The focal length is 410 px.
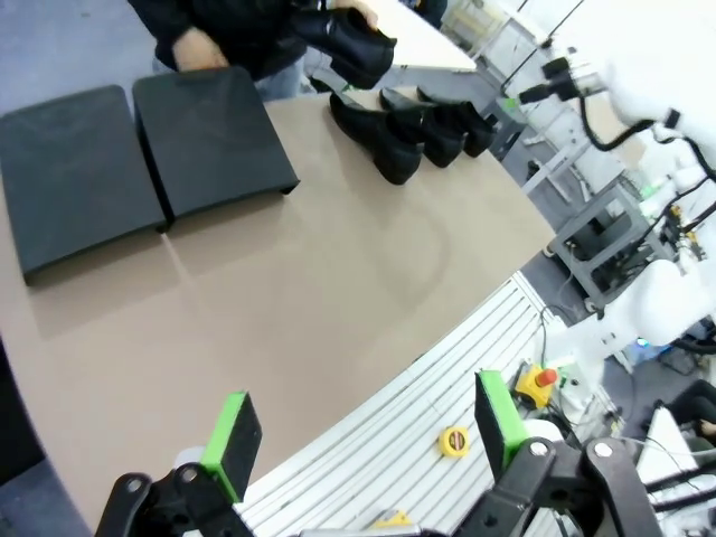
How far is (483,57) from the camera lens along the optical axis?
3.74 metres

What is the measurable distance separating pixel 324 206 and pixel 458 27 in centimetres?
388.0

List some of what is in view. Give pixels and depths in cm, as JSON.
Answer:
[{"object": "stand", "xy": [207, 147], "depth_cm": 56.1}]

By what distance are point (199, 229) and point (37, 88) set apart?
199.6cm

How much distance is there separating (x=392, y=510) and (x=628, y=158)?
2230 mm

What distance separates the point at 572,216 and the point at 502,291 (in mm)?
2632

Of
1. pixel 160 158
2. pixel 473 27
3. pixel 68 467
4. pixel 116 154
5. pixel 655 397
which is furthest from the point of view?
pixel 473 27

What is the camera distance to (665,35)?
2.31 meters

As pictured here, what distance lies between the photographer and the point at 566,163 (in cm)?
329.5

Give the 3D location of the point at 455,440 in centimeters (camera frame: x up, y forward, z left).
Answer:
(-32.4, 73.4, -18.5)

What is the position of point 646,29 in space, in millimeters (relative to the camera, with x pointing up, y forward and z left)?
(2136, 2422, -2485)

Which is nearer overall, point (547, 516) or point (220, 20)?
point (220, 20)

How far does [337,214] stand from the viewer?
724 mm

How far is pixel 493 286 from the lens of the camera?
816 mm

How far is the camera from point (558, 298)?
7.982 ft

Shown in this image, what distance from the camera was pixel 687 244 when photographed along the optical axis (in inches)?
77.21

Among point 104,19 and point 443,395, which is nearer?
point 443,395

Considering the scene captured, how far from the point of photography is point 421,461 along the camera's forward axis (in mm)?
701
